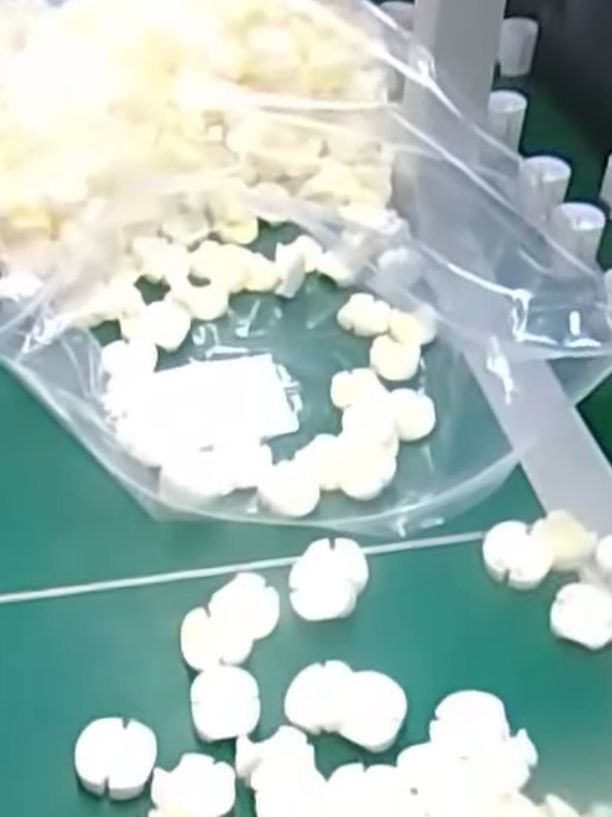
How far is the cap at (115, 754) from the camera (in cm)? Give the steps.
Opposite edges: (73, 756), (157, 756)
Real span ≈ 3.0 cm
Span in the image = 157 - 73 = 84 px
Focal length ≈ 1050 px
Distance = focal length · real span / span in the image = 1050 · 3.0 / 84 = 37.5 cm
